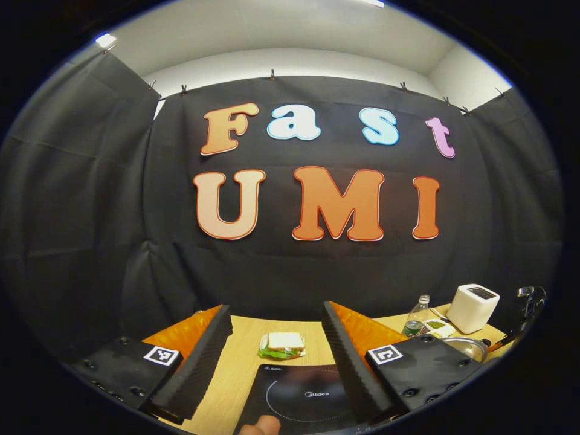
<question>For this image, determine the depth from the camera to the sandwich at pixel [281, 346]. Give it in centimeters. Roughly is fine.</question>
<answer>It's 44 cm away.</answer>
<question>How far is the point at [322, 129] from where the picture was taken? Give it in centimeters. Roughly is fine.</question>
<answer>Maybe 73 cm.</answer>
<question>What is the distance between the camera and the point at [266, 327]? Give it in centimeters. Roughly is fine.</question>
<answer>It's roughly 61 cm from the lens.</answer>
